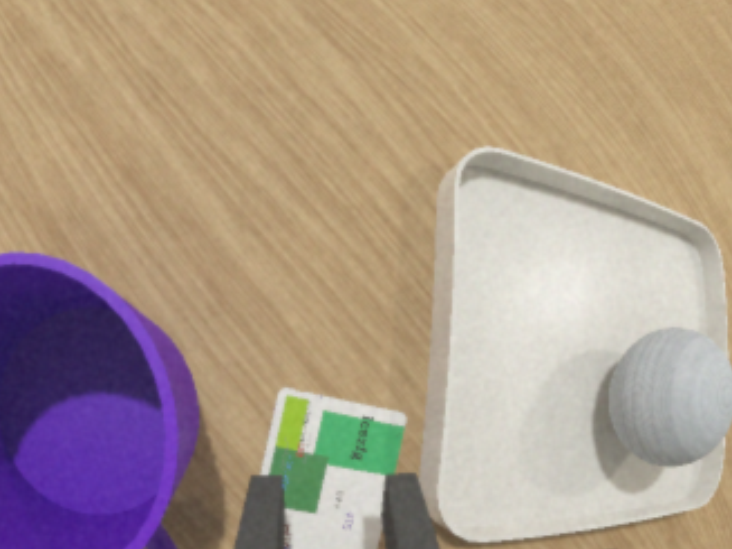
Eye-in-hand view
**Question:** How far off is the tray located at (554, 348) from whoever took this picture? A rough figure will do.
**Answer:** Looks like 21 cm.

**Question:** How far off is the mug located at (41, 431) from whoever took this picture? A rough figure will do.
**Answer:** Looks like 14 cm.

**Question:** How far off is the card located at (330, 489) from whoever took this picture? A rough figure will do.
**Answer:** Looks like 17 cm.

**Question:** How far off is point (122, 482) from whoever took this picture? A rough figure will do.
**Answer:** Looks like 15 cm.

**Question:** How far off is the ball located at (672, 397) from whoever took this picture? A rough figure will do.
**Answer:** Looks like 17 cm.

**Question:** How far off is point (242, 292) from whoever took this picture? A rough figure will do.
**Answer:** Looks like 18 cm.

